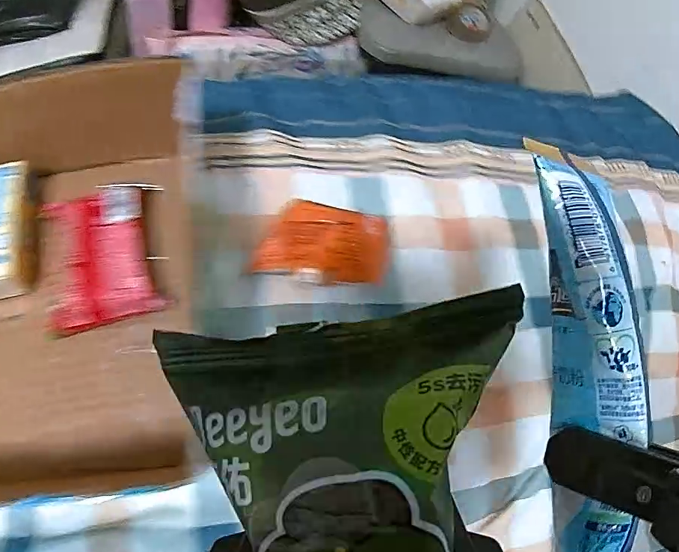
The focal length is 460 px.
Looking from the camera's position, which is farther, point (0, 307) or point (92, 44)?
point (92, 44)

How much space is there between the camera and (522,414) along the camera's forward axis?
343mm

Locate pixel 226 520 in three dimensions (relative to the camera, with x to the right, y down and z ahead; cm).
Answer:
(-7.8, 15.9, 26.7)

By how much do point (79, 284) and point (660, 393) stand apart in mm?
543

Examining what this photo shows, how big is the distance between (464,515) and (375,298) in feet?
0.596

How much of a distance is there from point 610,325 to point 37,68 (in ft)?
3.376

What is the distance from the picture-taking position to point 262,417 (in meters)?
0.085

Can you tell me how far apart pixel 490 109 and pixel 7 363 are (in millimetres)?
502

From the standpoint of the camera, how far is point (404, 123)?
1.384 feet

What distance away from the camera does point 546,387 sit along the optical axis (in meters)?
0.357

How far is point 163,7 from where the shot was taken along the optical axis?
832 mm

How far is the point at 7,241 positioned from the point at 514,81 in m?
1.101

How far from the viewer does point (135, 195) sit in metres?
0.325

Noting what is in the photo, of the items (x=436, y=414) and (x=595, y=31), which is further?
(x=595, y=31)

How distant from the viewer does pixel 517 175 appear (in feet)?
1.398

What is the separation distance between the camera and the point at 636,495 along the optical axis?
3.67 inches

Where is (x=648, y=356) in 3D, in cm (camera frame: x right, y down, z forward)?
(32.3, 6.7, 39.7)

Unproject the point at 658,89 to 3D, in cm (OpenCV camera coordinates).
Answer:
(55.7, -37.7, 63.8)

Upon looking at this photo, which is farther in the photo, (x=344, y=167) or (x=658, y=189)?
(x=658, y=189)

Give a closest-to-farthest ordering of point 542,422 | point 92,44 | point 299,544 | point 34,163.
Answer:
point 299,544, point 34,163, point 542,422, point 92,44

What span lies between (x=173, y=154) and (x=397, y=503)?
0.325 m

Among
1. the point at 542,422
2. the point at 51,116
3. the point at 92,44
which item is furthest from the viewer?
the point at 92,44

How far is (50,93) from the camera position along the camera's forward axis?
0.789 feet
